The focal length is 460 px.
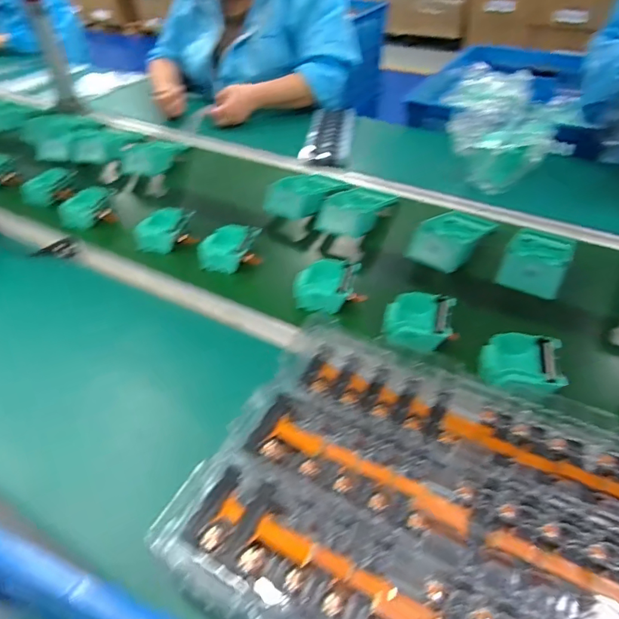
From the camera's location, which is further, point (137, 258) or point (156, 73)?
point (156, 73)

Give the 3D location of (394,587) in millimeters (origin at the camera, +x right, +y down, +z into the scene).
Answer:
(63, 204, 338)

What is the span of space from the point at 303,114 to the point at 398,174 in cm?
31.8

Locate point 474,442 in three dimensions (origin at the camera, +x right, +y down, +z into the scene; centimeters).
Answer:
(14.9, 12.0, 41.4)

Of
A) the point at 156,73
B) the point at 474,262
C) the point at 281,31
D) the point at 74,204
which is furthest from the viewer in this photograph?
the point at 156,73

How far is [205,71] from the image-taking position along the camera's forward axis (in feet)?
4.272

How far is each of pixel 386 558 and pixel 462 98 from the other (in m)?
1.485

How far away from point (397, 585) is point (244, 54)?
51.57 inches

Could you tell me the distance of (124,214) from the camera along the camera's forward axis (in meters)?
0.953

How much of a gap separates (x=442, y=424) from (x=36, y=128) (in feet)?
4.092

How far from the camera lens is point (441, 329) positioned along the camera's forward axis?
576mm

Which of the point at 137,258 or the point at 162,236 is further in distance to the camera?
the point at 137,258

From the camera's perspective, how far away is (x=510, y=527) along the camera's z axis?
1.227 feet

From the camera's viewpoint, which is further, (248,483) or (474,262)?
(474,262)

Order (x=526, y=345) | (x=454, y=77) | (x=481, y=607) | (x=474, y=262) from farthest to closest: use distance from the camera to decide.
(x=454, y=77) → (x=474, y=262) → (x=526, y=345) → (x=481, y=607)

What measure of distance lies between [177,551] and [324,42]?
1285 millimetres

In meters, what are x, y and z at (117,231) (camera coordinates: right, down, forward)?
(-0.366, -0.149, 0.876)

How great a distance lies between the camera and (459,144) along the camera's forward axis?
0.992 meters

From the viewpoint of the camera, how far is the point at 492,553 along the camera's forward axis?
35.2 centimetres

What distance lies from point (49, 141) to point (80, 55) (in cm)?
118.7

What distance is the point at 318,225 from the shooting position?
80.4 cm

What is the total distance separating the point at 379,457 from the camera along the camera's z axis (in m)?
0.410

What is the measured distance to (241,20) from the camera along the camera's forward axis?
1.245m
